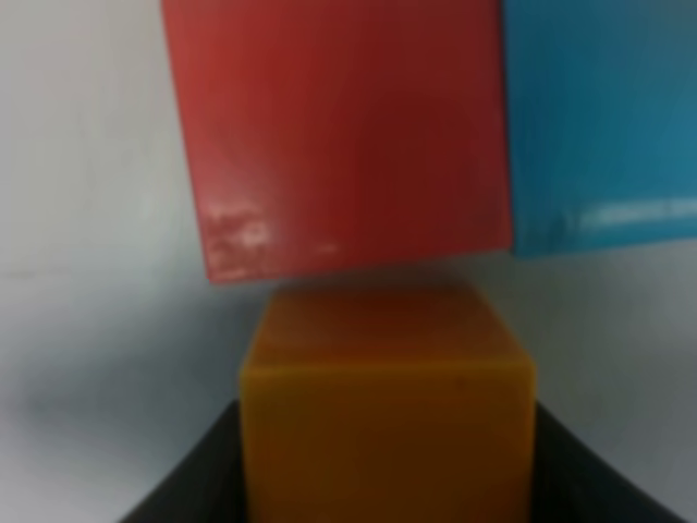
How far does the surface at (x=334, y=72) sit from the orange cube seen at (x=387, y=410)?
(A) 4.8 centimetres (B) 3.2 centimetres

A

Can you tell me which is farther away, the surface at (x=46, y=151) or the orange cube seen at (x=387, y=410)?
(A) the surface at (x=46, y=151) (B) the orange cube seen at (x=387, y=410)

A

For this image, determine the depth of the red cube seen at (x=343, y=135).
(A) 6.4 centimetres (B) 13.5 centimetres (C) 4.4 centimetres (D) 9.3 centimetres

D

